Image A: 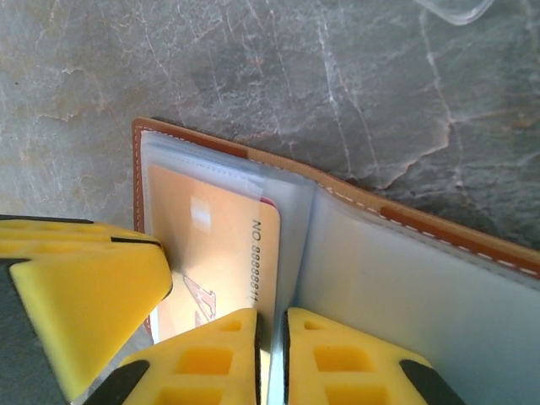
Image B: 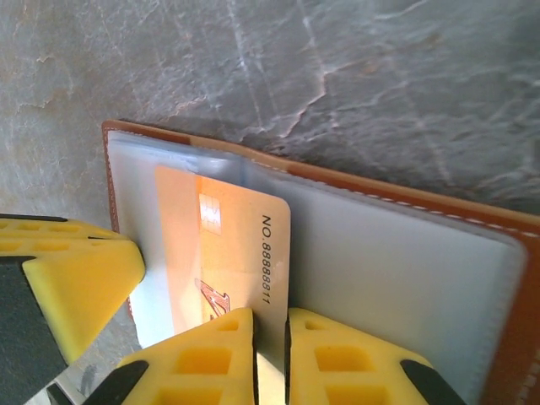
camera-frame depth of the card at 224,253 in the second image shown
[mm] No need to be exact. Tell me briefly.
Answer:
It's about 95 millimeters away.
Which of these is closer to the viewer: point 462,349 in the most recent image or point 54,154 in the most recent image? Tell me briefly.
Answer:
Closer: point 462,349 in the most recent image
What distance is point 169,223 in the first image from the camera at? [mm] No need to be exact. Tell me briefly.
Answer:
Roughly 111 millimeters from the viewpoint.
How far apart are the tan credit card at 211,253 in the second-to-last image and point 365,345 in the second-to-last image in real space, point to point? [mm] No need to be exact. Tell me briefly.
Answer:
The distance is about 50 millimeters.
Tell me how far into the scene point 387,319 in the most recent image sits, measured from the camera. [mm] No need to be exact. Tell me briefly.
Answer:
About 71 millimeters from the camera.
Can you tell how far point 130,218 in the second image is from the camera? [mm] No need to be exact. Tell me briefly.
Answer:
Around 131 millimeters.
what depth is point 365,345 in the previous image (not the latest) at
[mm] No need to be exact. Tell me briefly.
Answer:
69 millimeters from the camera.
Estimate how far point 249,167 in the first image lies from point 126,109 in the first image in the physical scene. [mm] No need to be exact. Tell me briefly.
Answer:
The distance is about 77 millimeters.
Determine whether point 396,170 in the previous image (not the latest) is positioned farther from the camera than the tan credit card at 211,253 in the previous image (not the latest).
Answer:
nope
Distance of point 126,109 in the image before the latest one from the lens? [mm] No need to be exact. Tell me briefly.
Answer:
Approximately 133 millimeters.
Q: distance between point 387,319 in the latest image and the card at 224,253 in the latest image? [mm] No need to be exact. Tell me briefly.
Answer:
It's about 47 millimeters.
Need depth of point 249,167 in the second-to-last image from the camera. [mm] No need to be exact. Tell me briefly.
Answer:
Around 86 millimeters.
